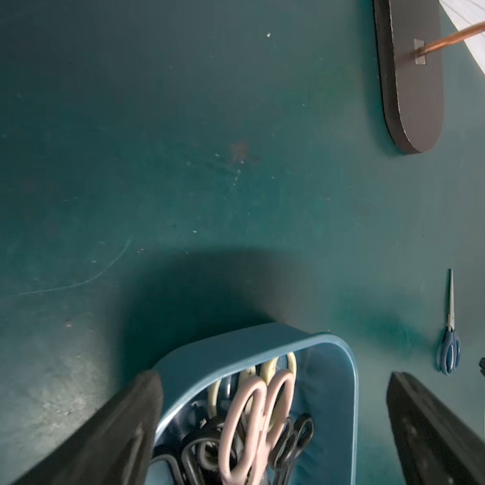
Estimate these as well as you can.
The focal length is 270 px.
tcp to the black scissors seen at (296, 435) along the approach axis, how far 64 millimetres
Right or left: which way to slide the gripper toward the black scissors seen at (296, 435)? Right
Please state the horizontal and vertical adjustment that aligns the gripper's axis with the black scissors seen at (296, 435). Right 16 millimetres, then down 143 millimetres
